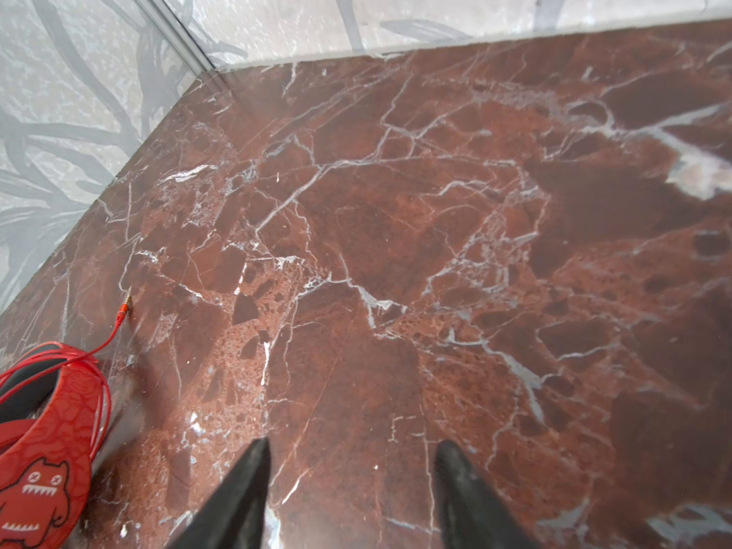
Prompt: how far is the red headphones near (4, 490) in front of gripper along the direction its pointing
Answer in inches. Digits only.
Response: 1.7

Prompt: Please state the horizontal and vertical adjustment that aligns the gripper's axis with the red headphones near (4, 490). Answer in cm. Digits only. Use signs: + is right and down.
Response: (-18.9, 8.8)

